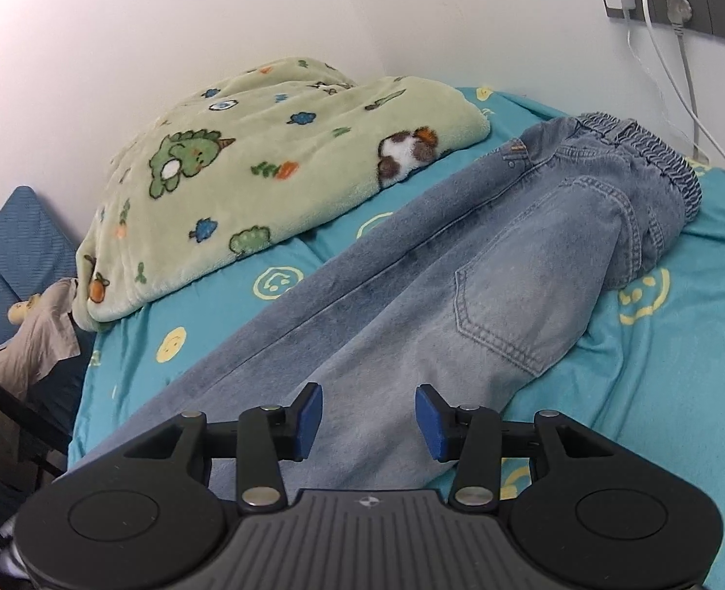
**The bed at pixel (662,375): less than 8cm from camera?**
No.

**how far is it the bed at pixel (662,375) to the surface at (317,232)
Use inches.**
18.0in.

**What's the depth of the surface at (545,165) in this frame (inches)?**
11.8in.

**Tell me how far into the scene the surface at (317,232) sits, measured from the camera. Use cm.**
52.0cm.

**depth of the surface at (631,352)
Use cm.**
18.9cm.

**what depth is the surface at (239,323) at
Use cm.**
43.3cm.

